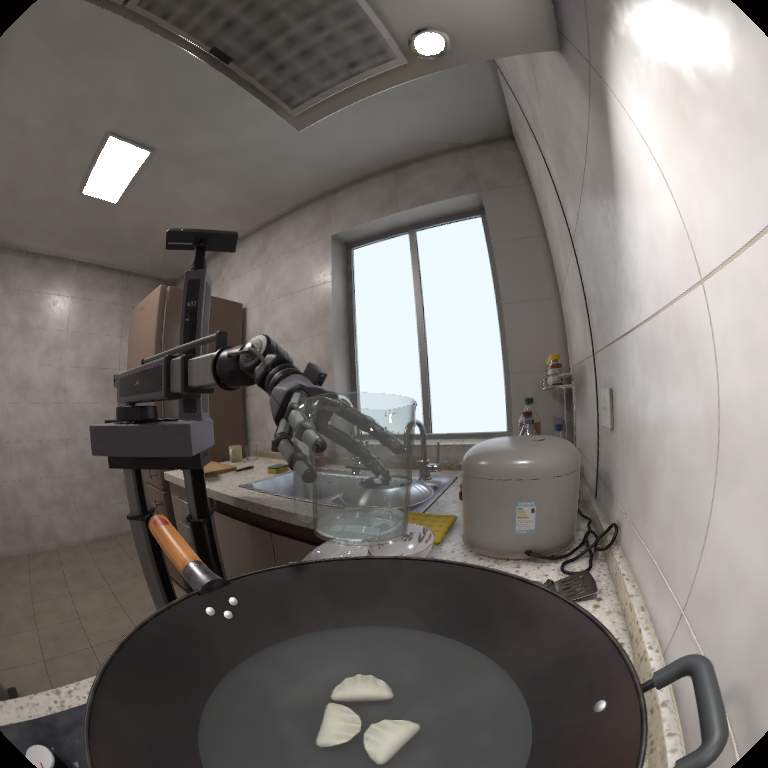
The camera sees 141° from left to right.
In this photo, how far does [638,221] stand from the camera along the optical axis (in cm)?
24.8

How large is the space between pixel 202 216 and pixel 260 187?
53.0 cm

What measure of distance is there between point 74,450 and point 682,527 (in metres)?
3.22

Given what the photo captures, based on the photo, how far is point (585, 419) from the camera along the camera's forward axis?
32.23 inches

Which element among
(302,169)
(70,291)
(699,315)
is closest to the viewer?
(699,315)

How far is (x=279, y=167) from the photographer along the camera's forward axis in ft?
4.58

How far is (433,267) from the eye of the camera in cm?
157.8

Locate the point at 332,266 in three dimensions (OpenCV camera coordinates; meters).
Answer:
(-0.293, -0.668, 1.674)

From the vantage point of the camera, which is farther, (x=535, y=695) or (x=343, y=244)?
(x=343, y=244)

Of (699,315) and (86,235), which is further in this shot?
(86,235)

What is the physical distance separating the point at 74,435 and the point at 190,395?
7.826ft

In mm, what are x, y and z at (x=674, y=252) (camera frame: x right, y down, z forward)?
(278, -126, 187)

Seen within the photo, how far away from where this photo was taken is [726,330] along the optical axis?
128mm

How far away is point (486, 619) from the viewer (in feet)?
0.73

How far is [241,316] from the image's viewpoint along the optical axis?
1.97 meters

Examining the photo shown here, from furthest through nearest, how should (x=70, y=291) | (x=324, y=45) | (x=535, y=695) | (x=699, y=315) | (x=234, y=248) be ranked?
(x=70, y=291), (x=234, y=248), (x=324, y=45), (x=699, y=315), (x=535, y=695)

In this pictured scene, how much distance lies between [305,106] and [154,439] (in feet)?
2.75

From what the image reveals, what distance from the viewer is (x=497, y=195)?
4.068 ft

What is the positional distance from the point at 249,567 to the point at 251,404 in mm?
1158

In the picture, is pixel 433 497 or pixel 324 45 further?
pixel 433 497

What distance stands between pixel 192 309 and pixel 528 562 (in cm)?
113.9

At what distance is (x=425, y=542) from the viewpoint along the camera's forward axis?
0.56 metres

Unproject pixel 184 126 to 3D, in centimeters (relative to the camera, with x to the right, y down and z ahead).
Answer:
(-94.8, -122.4, 90.1)
